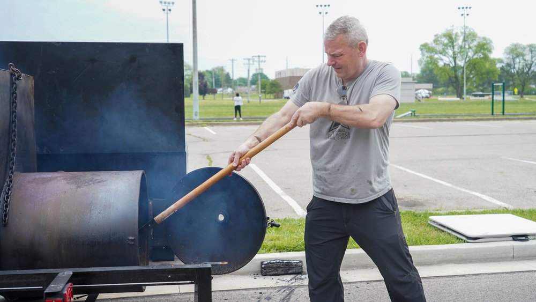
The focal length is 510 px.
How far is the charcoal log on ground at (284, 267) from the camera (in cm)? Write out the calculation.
Opposite edges: (260, 268), (303, 266)
Actual span ≈ 35.4 cm
Apparent span = √((303 - 260)² + (268 - 266)²) = 43 px
Distance = focal length × actual span / apparent span = 510 × 35.4 / 43 = 419.9 cm
